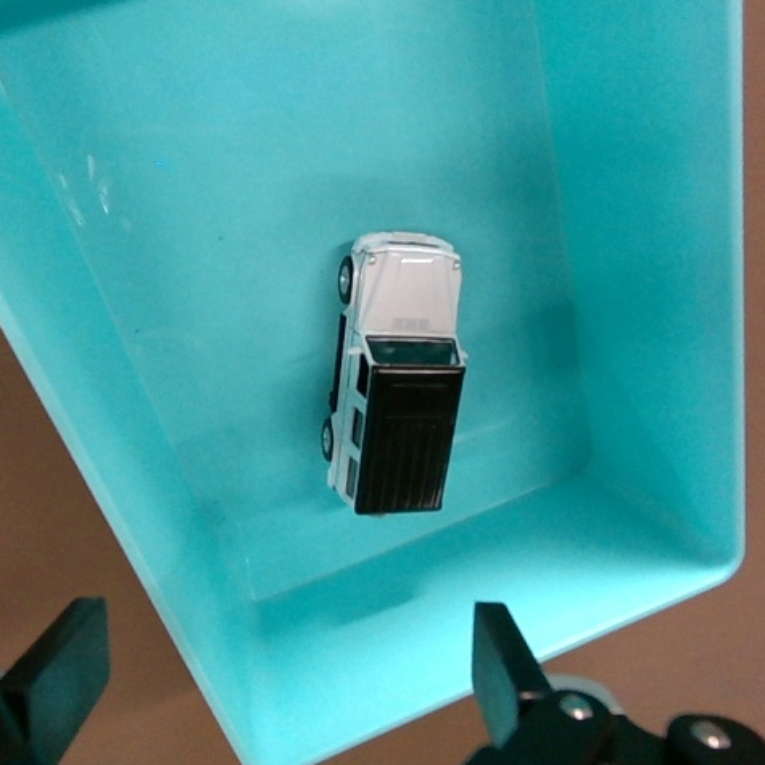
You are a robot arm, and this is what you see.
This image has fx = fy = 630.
[INFO] the turquoise bin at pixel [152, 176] fingertip range: 186 mm
